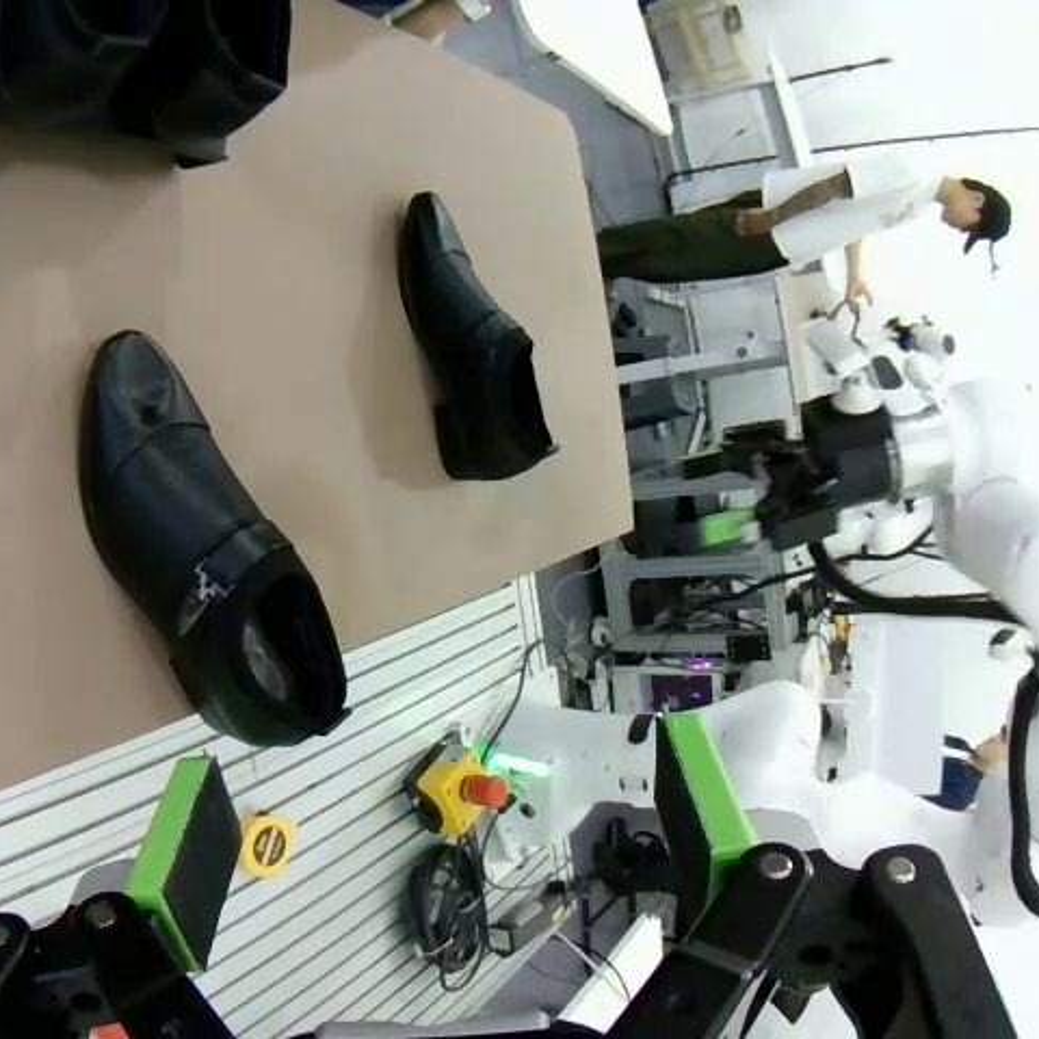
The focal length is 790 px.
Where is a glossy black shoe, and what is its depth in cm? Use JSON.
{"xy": [215, 574], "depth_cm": 42.9}
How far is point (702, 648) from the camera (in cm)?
272.9
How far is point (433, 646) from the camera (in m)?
0.92
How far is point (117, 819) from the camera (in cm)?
58.5
